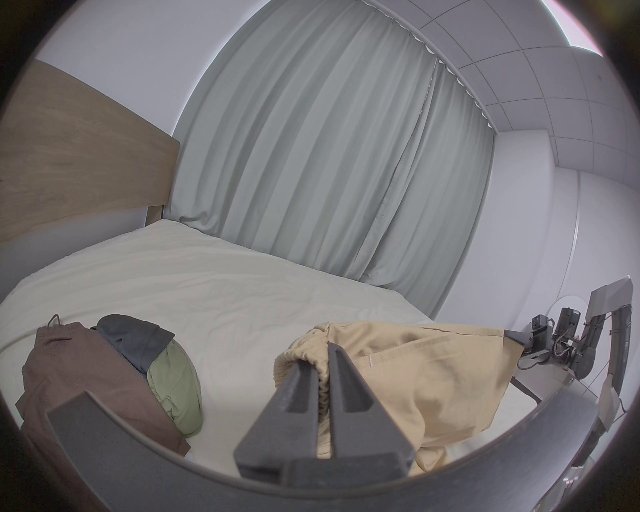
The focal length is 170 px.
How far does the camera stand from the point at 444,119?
3.713 ft

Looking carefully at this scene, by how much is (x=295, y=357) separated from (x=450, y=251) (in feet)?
6.868

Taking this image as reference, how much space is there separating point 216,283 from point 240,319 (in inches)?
7.44

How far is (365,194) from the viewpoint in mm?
1202

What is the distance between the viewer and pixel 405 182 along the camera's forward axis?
1.201 meters

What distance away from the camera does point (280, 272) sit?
91.2 cm

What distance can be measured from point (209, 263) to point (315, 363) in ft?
2.402

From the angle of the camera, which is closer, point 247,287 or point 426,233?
point 247,287

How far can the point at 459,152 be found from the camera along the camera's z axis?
1.279 meters

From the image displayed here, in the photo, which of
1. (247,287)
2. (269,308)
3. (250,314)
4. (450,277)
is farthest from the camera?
(450,277)

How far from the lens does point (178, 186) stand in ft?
2.572

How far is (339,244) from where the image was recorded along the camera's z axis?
130.0 cm

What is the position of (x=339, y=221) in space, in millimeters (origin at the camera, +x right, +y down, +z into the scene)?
(140, -250, 1222)

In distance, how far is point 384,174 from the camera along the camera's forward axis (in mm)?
1203

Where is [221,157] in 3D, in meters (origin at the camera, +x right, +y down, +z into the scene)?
(-0.578, -0.581, 0.849)

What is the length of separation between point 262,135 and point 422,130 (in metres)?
1.237

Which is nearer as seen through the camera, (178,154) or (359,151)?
(178,154)

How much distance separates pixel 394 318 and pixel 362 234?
2.200 feet

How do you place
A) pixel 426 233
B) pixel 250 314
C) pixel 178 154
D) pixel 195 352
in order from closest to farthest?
1. pixel 195 352
2. pixel 250 314
3. pixel 178 154
4. pixel 426 233

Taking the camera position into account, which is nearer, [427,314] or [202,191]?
[202,191]

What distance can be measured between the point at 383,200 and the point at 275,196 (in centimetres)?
78.7

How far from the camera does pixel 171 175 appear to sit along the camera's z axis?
755mm

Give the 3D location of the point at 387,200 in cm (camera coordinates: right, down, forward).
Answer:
(51.7, -42.6, 123.1)
